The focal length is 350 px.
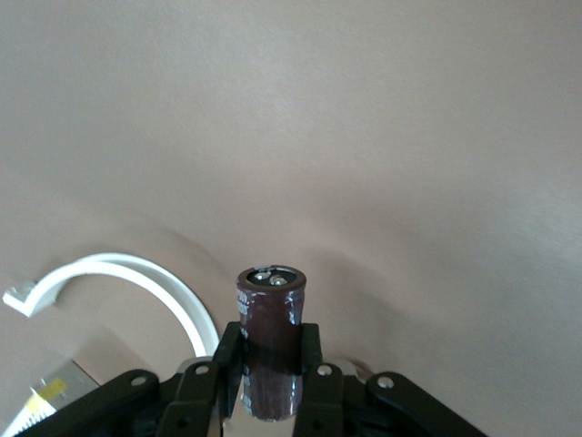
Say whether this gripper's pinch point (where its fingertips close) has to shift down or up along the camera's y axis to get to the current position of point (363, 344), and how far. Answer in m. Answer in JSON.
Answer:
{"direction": "down", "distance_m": 0.025}

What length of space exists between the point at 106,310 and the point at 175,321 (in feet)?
0.20

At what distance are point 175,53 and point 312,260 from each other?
0.17 meters

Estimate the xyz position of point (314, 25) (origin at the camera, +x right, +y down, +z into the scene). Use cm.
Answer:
(1.2, -12.1, 21.5)

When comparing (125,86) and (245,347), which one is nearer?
(245,347)

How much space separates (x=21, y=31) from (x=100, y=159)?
10.3 cm

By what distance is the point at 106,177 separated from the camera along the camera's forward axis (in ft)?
0.86

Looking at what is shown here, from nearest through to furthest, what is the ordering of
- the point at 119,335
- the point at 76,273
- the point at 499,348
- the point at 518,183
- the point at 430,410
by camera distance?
the point at 430,410 → the point at 518,183 → the point at 499,348 → the point at 76,273 → the point at 119,335

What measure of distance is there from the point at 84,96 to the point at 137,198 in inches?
3.21

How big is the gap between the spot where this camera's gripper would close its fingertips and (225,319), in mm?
112

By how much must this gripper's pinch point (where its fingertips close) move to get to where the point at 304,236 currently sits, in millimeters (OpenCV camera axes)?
(17, -53, 79)

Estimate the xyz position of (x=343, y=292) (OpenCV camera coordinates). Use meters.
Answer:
(0.034, 0.049, 0.246)

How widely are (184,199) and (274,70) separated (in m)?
0.11

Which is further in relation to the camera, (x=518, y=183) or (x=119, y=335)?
(x=119, y=335)

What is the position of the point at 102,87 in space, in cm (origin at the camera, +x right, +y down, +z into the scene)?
(-13.6, -9.5, 24.8)

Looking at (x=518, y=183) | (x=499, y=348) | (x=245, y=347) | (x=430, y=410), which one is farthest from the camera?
(x=499, y=348)

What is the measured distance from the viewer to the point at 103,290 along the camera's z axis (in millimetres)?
283

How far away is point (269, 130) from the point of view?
233 mm

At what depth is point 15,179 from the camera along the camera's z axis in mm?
276

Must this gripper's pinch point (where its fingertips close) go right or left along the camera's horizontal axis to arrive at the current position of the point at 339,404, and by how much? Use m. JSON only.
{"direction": "right", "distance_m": 0.023}

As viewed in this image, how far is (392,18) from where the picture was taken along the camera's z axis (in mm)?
207

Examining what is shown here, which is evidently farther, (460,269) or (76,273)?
(76,273)

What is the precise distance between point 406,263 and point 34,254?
0.965 ft

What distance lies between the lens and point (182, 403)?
0.09m

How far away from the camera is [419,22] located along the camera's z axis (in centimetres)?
20.4

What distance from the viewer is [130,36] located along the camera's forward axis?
0.777ft

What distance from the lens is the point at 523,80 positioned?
0.659ft
